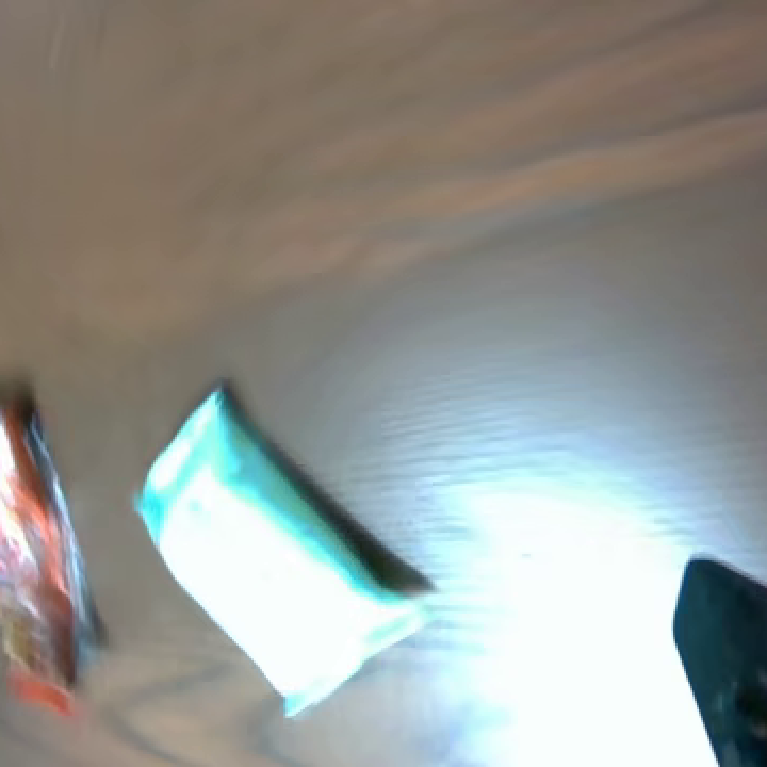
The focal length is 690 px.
Which way is the teal packet from the fingertips, left or right, and how far in cm? Use a full sentence.
=> The TCP must translate sideways to align with the teal packet, by 1.8 centimeters to the left.
Along the approach vector, what's the offset from the TCP to the teal packet in cm? Use a full sentence.
=> Looking down the gripper's axis, the fingertips are behind the teal packet by 16.3 centimeters.
